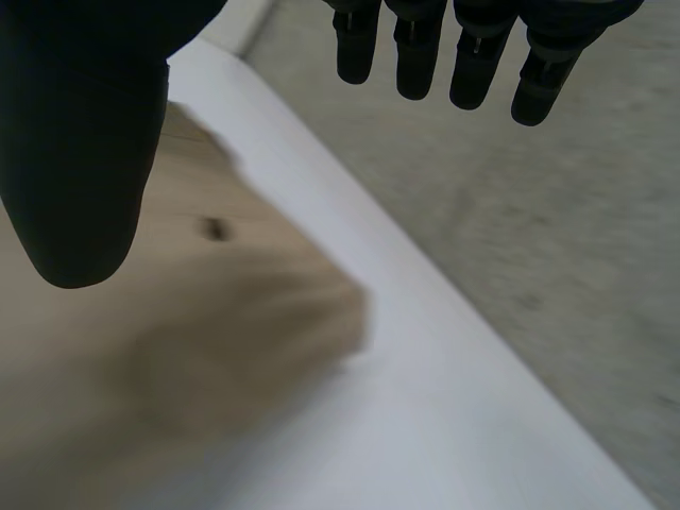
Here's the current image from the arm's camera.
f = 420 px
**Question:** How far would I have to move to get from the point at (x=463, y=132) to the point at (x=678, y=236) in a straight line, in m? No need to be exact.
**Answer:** Approx. 0.32 m

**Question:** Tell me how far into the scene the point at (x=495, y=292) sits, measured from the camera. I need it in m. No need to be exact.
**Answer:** Approx. 0.65 m

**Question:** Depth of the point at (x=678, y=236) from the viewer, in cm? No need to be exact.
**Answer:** Approx. 53 cm

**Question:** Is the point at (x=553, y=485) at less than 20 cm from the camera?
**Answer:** No

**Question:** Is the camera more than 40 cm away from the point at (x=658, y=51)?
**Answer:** Yes

